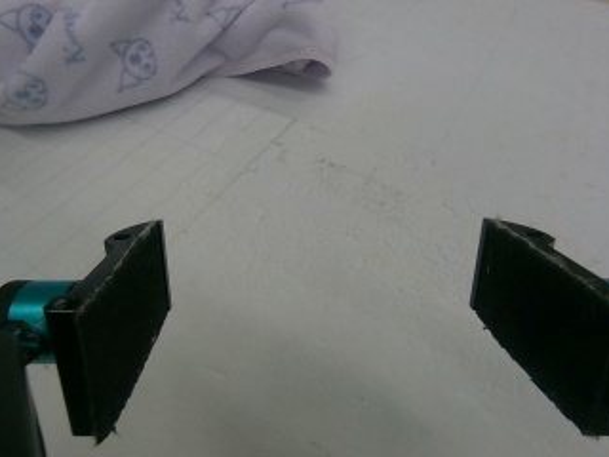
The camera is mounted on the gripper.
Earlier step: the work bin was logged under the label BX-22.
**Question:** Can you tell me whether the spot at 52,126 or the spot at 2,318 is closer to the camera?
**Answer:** The spot at 2,318 is closest.

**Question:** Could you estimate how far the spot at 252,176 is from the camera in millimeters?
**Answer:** The depth is 199 mm.

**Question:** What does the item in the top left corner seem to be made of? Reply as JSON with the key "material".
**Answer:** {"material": "fabric"}

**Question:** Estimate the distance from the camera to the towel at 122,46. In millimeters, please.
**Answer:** Looks like 209 mm.

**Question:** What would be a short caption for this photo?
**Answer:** Open gripper near a patterned cloth

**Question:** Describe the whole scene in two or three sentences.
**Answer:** Two black gripper jaws, open and facing each other, reach in from the left and right over a scuffed white surface. At the top left lies a pale lavender cloth printed with small cartoon animal faces. The rest of the surface is mostly bare, with some faint lines and dark marks.

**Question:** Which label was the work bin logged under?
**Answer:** The work bin was logged under the label BX-22.

